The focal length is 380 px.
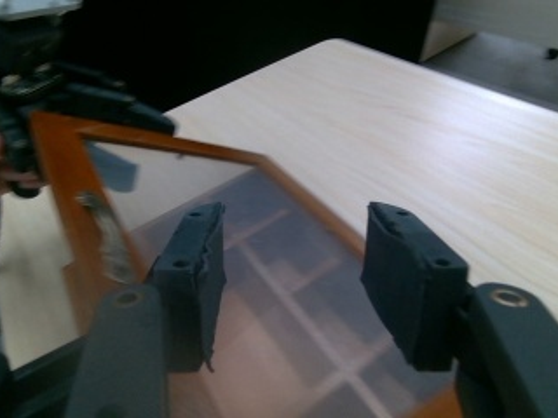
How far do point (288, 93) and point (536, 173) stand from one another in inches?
12.86

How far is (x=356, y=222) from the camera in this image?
364mm

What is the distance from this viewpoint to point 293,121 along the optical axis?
1.645 ft

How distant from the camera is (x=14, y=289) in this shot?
0.361 meters

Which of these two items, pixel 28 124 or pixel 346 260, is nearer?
pixel 28 124

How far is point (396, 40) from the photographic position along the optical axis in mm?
1303

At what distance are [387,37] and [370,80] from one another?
2.785 feet

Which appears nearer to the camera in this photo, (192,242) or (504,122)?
(192,242)

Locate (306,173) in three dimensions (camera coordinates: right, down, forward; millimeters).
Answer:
(30, -40, 424)

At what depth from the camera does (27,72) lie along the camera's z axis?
0.847 ft

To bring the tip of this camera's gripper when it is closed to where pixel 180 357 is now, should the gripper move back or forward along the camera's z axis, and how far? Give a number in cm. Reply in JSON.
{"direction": "back", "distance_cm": 3.8}

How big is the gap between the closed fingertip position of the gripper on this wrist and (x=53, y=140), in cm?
17.8

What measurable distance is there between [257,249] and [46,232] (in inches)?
11.00

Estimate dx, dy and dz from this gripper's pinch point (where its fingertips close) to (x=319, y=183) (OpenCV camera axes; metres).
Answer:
(0.040, -0.033, 0.296)

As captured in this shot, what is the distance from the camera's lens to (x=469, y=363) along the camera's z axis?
0.069 metres

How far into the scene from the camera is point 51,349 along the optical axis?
309mm

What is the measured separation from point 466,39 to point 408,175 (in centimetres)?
207.7

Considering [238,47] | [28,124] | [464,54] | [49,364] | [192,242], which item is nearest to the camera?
[49,364]

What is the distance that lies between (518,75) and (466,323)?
2.104 metres

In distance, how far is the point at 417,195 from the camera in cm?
37.9

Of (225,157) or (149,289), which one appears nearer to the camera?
(149,289)

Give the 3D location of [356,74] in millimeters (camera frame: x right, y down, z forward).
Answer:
(116, -202, 571)

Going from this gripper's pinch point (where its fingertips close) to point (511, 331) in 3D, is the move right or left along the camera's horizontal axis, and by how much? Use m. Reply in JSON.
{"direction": "right", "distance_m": 0.032}

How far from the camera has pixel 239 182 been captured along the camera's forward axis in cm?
33.0

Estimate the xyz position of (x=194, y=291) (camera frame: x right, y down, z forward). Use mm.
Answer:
(-16, 15, 70)

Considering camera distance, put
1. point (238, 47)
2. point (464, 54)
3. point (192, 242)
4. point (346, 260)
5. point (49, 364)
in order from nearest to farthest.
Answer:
point (49, 364)
point (192, 242)
point (346, 260)
point (238, 47)
point (464, 54)

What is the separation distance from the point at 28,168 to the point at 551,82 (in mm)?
2056
